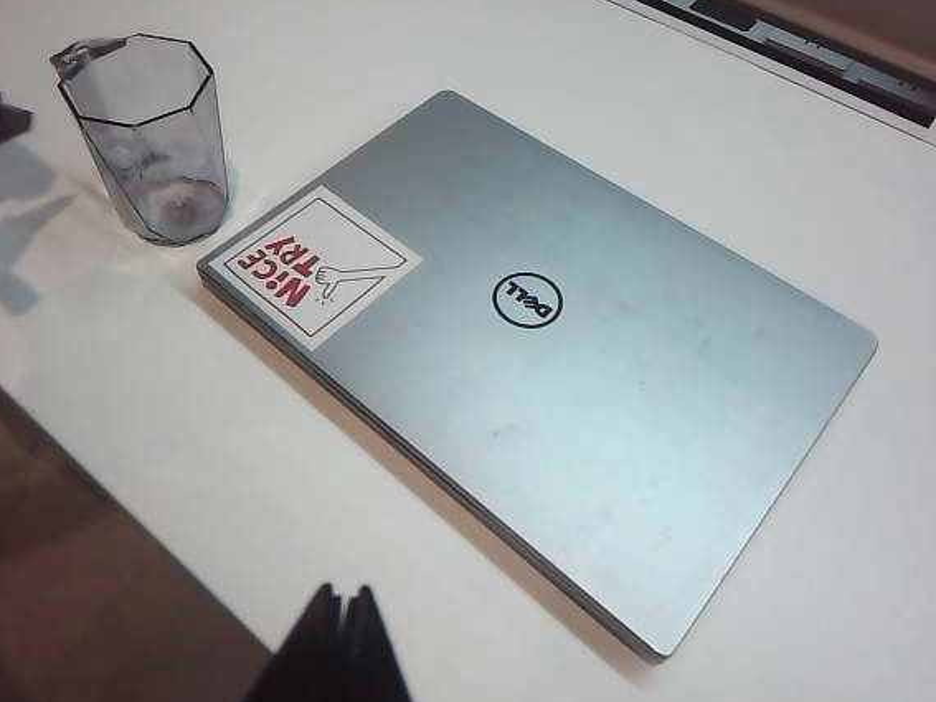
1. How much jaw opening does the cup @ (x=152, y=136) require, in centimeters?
roughly 7.4cm
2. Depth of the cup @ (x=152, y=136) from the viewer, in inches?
roughly 15.7in
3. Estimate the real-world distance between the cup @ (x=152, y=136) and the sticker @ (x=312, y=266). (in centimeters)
roughly 11.1cm
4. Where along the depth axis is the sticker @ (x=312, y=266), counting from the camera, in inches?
roughly 17.4in
